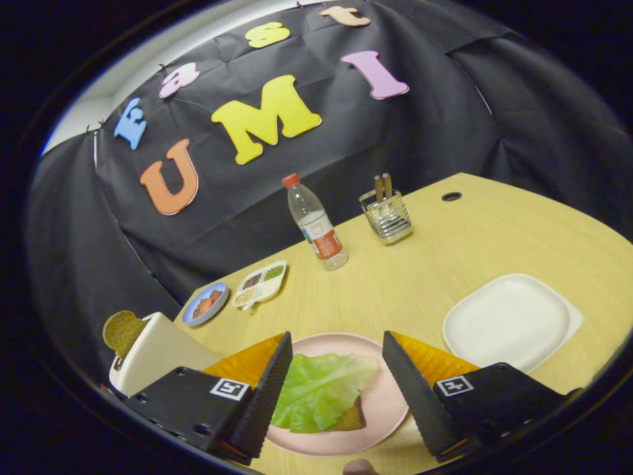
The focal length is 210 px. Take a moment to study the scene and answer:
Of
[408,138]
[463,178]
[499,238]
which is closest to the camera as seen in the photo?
[499,238]

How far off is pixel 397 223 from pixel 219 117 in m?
0.81

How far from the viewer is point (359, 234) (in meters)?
0.56

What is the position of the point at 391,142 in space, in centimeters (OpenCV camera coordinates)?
(26.9, -41.1, 68.7)

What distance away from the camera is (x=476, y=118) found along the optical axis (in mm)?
550

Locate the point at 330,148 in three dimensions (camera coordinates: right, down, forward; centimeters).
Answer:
(4.3, -36.9, 70.8)

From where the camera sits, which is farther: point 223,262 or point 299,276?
point 223,262

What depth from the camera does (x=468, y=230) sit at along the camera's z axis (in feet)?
1.11

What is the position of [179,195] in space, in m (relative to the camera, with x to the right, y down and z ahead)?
(-0.598, -0.205, 0.757)

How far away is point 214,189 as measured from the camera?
762mm

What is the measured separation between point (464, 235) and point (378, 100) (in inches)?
25.86

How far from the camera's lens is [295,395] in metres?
0.17

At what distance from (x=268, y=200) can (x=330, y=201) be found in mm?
235

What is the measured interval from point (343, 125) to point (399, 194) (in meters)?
0.47

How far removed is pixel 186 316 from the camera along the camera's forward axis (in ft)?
1.78

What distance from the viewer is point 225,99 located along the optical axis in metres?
0.62

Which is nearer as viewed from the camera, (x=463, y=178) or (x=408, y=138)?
(x=463, y=178)

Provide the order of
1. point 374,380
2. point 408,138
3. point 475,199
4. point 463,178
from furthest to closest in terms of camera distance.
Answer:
point 408,138 > point 463,178 > point 475,199 > point 374,380

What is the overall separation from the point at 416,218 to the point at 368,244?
0.14 metres

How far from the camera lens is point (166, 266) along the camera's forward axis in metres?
0.83

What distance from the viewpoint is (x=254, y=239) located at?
84.1 centimetres

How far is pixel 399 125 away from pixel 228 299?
0.91m
